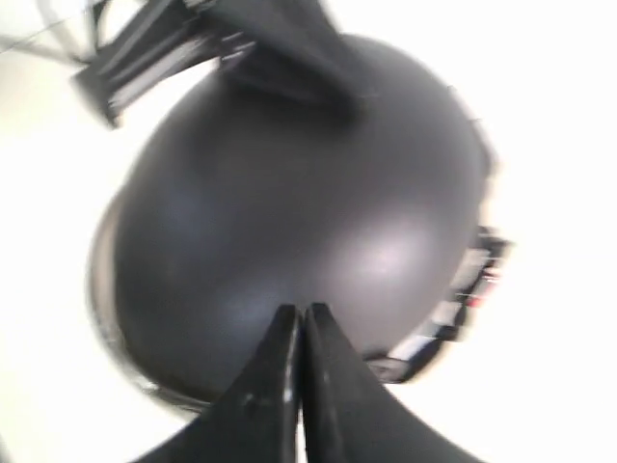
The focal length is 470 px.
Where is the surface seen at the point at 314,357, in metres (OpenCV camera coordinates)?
(0.002, 0.028, 0.092)

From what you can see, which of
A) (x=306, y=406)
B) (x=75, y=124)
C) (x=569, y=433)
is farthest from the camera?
(x=75, y=124)

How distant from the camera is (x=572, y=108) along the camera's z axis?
0.587m

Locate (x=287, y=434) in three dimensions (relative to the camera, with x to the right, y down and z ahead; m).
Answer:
(-0.003, 0.032, 0.068)

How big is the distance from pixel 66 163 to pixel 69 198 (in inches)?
2.58

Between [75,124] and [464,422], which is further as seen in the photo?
[75,124]

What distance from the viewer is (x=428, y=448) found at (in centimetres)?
6.3

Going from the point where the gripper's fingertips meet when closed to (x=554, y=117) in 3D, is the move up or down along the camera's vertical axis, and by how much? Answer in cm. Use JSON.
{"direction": "up", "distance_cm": 15.1}

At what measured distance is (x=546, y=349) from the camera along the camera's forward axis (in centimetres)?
57.0

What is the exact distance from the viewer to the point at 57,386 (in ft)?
1.738

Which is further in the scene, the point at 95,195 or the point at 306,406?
the point at 95,195

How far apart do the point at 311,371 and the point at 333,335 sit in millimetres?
11

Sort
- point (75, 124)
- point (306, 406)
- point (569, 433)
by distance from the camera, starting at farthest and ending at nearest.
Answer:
point (75, 124) → point (569, 433) → point (306, 406)

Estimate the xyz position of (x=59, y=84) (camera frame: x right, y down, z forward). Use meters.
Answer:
(-0.411, -0.210, 0.797)

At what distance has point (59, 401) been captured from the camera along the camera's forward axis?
52.1 centimetres

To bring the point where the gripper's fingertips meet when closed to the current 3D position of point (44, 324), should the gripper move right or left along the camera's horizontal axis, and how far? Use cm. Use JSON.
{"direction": "left", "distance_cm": 31.0}

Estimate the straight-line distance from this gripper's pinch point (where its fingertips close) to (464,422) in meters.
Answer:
0.485

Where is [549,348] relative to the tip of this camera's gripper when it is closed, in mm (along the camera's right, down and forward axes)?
(289, 132, 451)

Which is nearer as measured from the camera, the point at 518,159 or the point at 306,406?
the point at 306,406

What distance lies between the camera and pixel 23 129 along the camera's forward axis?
740 millimetres

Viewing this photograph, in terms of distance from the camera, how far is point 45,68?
0.817m

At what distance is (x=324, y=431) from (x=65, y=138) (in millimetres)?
773

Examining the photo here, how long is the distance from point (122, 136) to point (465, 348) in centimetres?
57.2

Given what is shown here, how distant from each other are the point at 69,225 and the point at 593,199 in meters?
0.726

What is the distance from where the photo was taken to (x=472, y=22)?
23.96 inches

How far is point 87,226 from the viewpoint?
0.647 m

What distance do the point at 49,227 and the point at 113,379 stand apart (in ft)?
0.776
